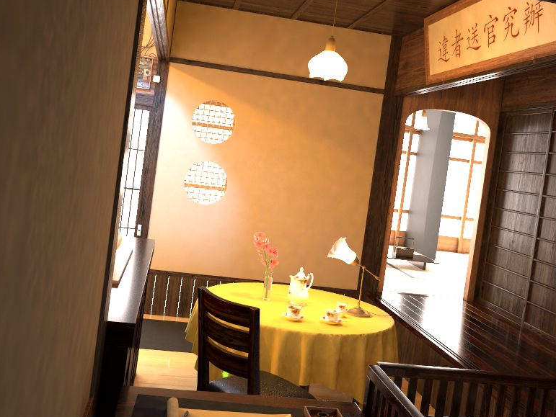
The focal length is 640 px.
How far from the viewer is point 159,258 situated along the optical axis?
6209mm

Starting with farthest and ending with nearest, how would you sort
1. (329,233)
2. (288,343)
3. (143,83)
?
(329,233) > (143,83) > (288,343)

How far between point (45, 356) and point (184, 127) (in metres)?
5.06

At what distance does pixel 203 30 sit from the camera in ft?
19.9

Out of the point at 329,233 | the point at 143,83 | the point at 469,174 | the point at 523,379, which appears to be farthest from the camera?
the point at 469,174

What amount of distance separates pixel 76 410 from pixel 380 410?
1037mm

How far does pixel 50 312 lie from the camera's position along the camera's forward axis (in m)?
1.19

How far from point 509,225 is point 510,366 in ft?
7.07

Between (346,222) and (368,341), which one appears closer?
(368,341)

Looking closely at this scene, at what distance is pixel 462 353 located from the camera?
15.3 ft

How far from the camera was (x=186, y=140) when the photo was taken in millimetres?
6132

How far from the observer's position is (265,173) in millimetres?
6286

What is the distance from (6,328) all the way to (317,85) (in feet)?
18.5

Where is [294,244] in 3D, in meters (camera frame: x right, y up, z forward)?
(0.17, -0.36, 6.40)

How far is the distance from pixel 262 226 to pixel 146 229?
1.12 m

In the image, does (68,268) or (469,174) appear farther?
(469,174)

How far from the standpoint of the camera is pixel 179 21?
6.01m

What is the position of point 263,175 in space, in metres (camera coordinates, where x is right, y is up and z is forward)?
(-0.14, 0.33, 6.28)

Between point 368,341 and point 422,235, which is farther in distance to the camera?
point 422,235

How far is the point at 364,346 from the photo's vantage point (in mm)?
3830

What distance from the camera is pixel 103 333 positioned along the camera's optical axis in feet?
7.58

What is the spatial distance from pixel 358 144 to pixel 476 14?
2093mm

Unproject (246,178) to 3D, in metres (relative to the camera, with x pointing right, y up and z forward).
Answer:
(-0.31, 0.29, 6.26)
